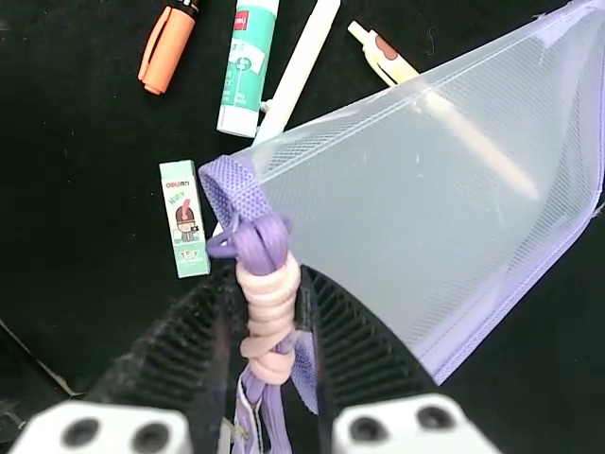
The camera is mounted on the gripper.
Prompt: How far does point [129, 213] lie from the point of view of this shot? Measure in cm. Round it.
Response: Estimated at 23 cm.

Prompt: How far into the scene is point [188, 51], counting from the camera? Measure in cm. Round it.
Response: The camera is 22 cm from point [188, 51].

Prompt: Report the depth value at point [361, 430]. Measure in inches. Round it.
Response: The camera is 3 in from point [361, 430].

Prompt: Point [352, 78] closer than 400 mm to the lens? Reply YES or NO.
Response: YES

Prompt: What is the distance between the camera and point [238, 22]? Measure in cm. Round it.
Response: Approximately 21 cm.

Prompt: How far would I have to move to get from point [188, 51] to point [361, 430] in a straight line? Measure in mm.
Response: Looks like 204 mm.

